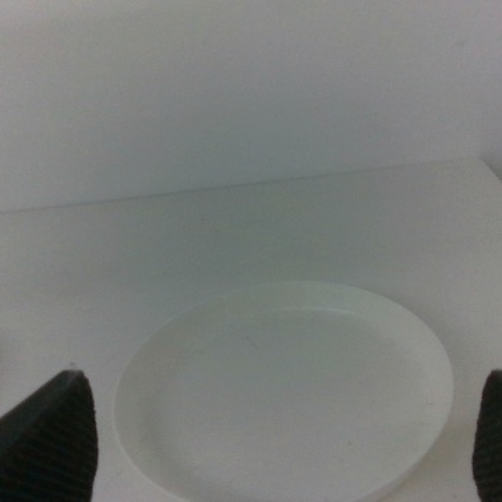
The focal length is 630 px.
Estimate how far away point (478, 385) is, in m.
0.350
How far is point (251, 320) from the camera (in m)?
0.422
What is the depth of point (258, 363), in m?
0.386
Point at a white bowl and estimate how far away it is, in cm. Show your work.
Pixel: (283, 386)
Opposite edges: (117, 391), (453, 391)
Size in pixels = 453 - 117 = 336 px
Actual size ≈ 18.2 cm
Distance from the camera = focal length * actual size / size in pixels = 630 * 18.2 / 336 = 34.1 cm
